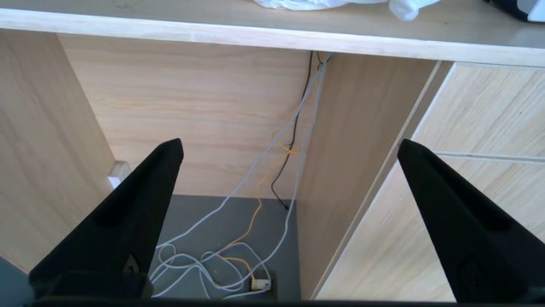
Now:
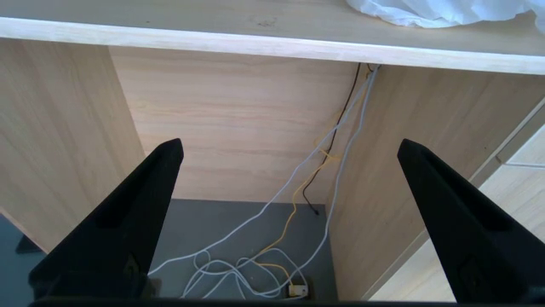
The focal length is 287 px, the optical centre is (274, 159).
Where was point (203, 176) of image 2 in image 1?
hidden
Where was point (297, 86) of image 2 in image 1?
[253, 79]
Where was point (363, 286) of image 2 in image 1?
[317, 279]
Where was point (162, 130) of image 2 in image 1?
[124, 123]
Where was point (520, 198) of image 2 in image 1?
hidden
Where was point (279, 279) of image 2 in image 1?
[242, 273]
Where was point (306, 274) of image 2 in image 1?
[271, 268]
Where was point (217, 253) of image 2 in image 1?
[181, 247]
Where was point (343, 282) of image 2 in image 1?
[305, 277]
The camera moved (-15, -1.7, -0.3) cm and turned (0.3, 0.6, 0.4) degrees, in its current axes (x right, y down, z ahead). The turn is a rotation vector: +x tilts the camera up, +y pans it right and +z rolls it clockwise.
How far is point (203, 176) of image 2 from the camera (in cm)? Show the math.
Same point in image 1: hidden, so can't triangulate
Estimated depth: about 121.3 cm
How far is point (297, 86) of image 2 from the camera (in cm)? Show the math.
Same point in image 1: (253, 79)
Lens distortion: small
With the camera's turn undone = (253, 79) rotated by (-0.3, -0.6, -0.4) degrees = (249, 81)
Shift in x = 249 - 297 = -48 px
Pixels from centre = 249 - 274 = -25 px
Depth = (focal length * move right - pixels from centre * move ahead) / shift = (287 * (-15) - (-25) * (-0.3)) / (-48) = (-4305 - 7.5) / (-48) = -4312.5 / (-48) = 89.8 cm
